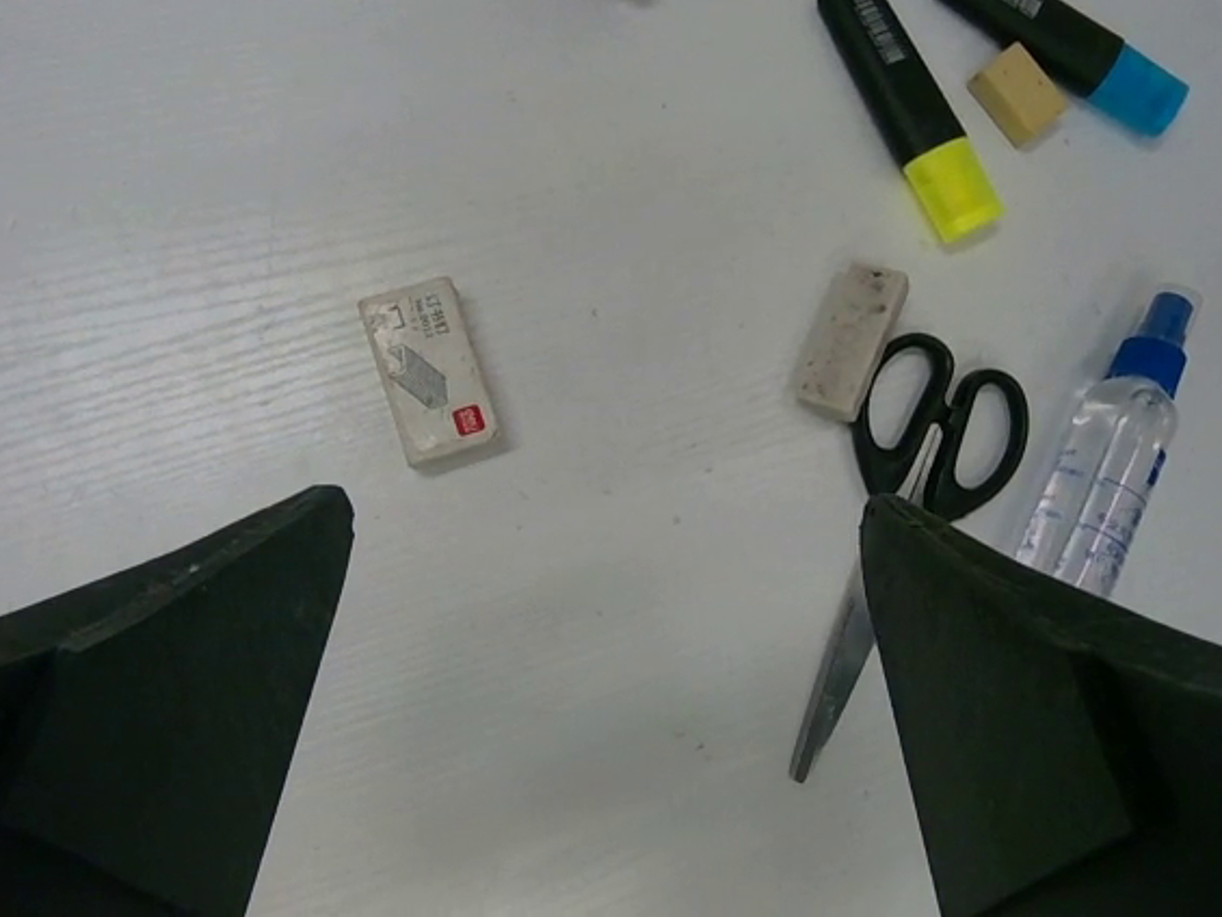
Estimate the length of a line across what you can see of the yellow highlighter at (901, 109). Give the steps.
Actual size ≈ 2.5 cm
Edge pixels: (876, 123), (939, 90)
Size in pixels = sqrt((939 - 876)^2 + (123 - 90)^2) = 71 px
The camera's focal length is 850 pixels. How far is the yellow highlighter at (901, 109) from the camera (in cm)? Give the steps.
Distance = focal length * actual size / size in pixels = 850 * 2.5 / 71 = 29.9 cm
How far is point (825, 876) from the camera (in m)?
0.274
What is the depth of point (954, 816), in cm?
10.6
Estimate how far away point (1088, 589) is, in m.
0.278
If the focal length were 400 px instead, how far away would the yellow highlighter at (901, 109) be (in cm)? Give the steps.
Distance = focal length * actual size / size in pixels = 400 * 2.5 / 71 = 14.1 cm
